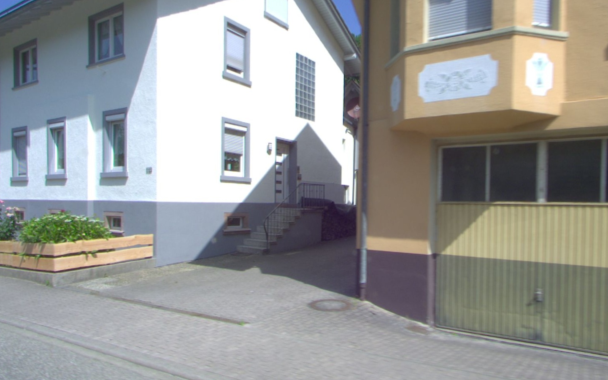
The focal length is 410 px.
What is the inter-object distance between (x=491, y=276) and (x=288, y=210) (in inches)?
341

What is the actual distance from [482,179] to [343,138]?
42.1 feet

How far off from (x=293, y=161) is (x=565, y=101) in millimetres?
10843

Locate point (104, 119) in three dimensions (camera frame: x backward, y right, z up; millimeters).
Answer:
(-12473, -5636, 1889)

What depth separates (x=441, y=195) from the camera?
6.51 metres

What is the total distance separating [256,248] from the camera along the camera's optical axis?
12.5m

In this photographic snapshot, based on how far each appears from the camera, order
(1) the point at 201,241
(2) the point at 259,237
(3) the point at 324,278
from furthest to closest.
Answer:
(2) the point at 259,237, (1) the point at 201,241, (3) the point at 324,278

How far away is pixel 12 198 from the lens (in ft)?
51.9

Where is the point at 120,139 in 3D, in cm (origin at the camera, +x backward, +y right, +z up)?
(-1233, -514, 136)

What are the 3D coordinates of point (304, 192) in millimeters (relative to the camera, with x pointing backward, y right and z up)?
(-15749, 61, -108)

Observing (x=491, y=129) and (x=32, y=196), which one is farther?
(x=32, y=196)

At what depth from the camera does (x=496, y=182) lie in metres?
5.99

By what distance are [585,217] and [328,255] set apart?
747cm

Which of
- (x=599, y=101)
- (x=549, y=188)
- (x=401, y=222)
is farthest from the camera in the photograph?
(x=401, y=222)

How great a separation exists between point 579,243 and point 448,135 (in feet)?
7.68

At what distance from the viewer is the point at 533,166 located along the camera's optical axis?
5.71m

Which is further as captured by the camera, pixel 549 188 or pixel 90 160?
pixel 90 160

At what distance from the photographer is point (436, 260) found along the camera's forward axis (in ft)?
21.2

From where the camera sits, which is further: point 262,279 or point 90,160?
point 90,160

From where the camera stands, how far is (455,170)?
640 cm

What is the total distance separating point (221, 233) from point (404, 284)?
719 centimetres

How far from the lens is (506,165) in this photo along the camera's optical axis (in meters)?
5.98

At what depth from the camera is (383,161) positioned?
6.87 meters
